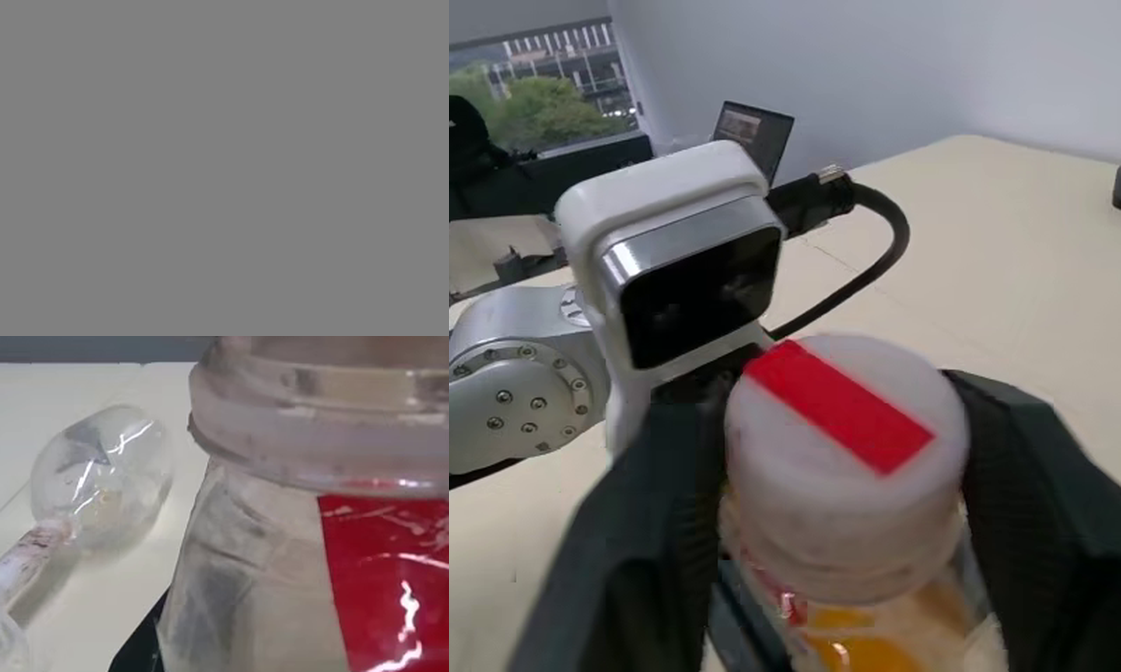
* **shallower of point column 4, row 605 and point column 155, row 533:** Point column 4, row 605.
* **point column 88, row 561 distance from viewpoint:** 13 inches.
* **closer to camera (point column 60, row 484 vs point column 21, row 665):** Point column 21, row 665.
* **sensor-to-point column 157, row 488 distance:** 15 inches.
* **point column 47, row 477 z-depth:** 13 inches.
